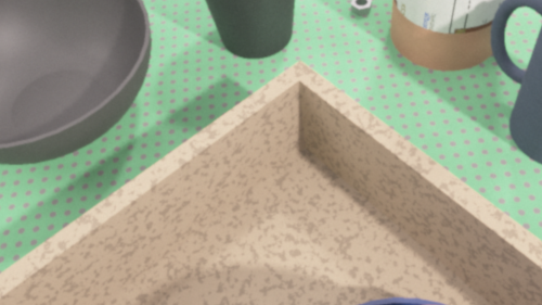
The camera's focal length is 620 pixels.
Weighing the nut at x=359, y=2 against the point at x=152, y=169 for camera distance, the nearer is the point at x=152, y=169.
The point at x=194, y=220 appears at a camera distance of 40 cm.
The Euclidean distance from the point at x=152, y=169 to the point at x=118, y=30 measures 19 cm.
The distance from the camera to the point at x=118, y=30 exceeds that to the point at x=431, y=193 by 16 cm.
